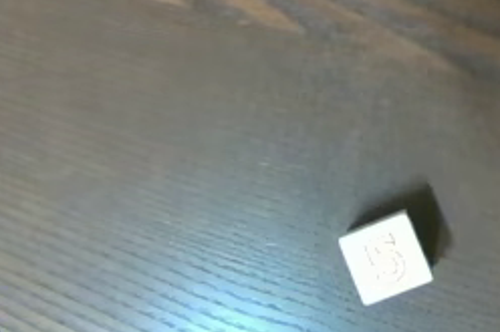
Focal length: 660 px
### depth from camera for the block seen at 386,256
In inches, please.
about 10.7 in

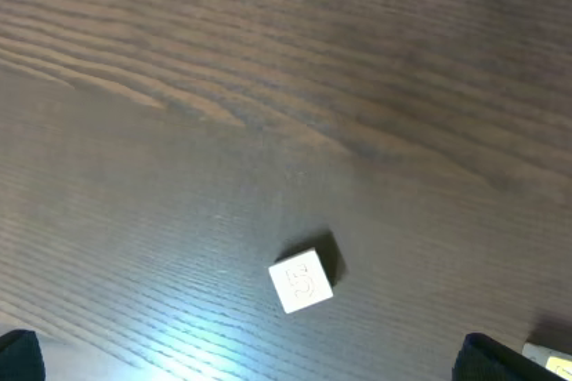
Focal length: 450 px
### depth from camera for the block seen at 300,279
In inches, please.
about 10.7 in

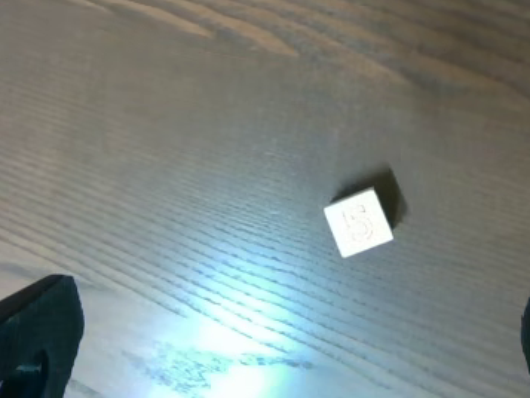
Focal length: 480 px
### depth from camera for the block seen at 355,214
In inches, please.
about 10.7 in

